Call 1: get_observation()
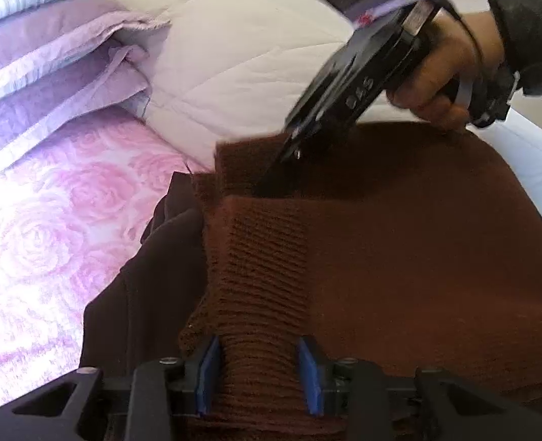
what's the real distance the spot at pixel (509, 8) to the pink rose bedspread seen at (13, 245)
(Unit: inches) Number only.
21.2
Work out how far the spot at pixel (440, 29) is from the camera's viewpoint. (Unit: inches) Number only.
8.1
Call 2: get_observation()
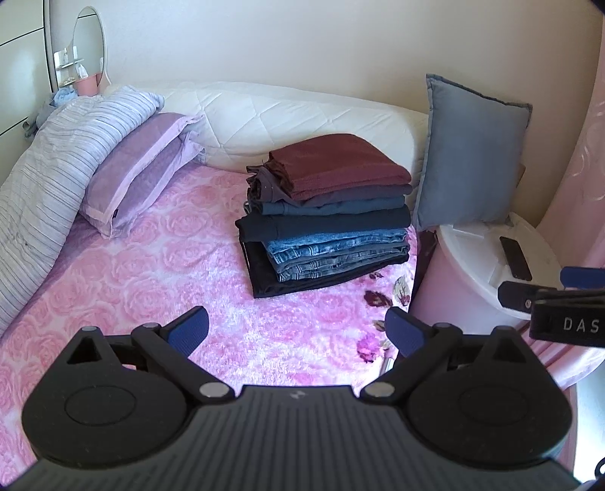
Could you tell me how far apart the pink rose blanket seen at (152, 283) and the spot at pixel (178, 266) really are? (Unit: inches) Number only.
3.0
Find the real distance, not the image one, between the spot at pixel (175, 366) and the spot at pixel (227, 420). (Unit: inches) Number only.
1.1
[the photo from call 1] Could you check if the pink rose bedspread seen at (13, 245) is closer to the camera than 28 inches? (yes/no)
Yes
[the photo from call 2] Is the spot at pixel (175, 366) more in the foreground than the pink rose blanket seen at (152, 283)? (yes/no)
Yes
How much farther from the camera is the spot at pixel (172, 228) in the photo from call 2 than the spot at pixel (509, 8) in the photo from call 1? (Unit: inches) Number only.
20.1
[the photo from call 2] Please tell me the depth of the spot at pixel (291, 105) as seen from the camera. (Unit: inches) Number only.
29.9
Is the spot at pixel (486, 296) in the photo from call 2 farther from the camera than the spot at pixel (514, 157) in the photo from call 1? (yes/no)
Yes
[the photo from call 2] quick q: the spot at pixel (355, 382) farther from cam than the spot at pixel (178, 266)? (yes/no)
No
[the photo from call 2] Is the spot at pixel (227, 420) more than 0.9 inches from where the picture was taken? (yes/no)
Yes
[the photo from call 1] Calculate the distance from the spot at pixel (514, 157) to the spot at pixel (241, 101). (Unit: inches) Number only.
12.8
